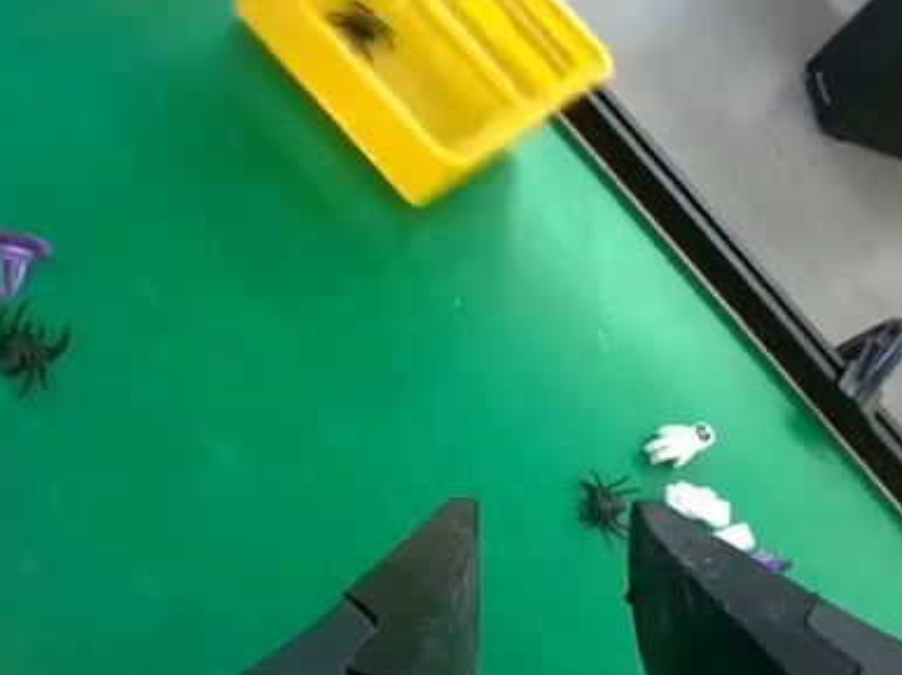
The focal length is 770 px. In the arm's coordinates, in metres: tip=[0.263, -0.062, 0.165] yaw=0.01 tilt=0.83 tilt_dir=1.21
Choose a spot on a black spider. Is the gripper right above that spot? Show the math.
Black spider: pixel (19, 351)
Spot straight below the gripper: (338, 654)
Offset right in the picture ≈ -0.117 m
Offset up in the picture ≈ 0.094 m
Picture right, in the arm's axes = (cos(yaw), sin(yaw)) = (cos(0.01), sin(0.01)) = (1.000, 0.010)
Picture up, in the arm's axes = (-sin(yaw), cos(yaw)) = (-0.010, 1.000)
Move = offset right × picture right + offset up × picture up = -0.117 × (1.000, 0.010) + 0.094 × (-0.010, 1.000) = (-0.118, 0.093) m
Target = tip + move = (0.263, -0.062) + (-0.118, 0.093) = (0.145, 0.031) m
Distance to move = √((-0.118)² + 0.093²) = 0.150 m
Lined up (within 0.02 m)? 0.150 ≥ 0.02, so no
